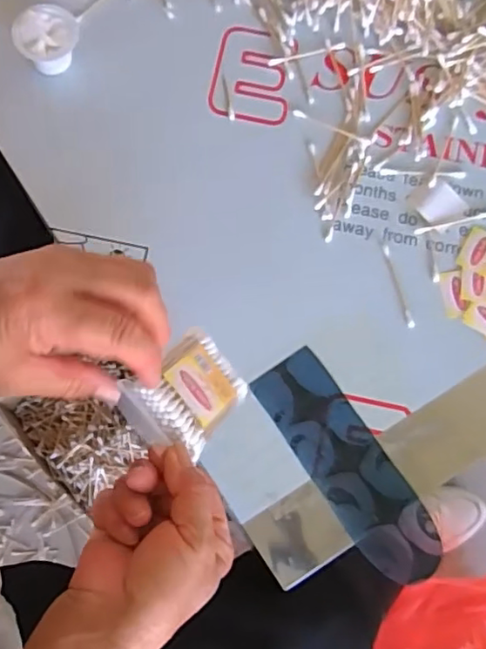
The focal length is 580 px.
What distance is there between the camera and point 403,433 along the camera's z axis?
46.2 centimetres

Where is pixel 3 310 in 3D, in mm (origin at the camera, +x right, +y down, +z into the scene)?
(-108, -5, 253)

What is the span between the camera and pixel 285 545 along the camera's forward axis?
424mm

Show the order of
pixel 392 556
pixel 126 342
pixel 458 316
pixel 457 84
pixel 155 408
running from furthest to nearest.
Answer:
pixel 457 84 → pixel 458 316 → pixel 392 556 → pixel 155 408 → pixel 126 342

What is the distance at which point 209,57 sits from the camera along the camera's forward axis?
0.548 metres

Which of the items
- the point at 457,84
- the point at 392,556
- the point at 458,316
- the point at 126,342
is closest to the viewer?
the point at 126,342

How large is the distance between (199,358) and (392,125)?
311 mm

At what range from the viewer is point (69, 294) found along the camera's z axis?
0.264 m

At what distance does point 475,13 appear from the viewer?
58.0cm

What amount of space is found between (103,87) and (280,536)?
0.421 metres

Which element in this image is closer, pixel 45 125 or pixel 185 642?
pixel 185 642

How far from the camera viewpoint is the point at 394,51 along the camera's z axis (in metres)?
0.568

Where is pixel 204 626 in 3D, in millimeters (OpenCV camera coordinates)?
(-28, 219, 392)

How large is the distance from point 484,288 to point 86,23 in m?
0.415

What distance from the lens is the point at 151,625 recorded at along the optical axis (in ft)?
0.845

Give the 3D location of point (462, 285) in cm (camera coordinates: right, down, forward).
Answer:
(17.7, -2.7, 50.7)

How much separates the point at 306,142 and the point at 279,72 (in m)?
0.073

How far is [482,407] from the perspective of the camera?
475 mm

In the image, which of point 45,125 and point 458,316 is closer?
point 458,316

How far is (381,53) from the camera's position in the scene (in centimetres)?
56.9

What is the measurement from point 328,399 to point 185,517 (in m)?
0.208

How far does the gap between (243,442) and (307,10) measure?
391 millimetres
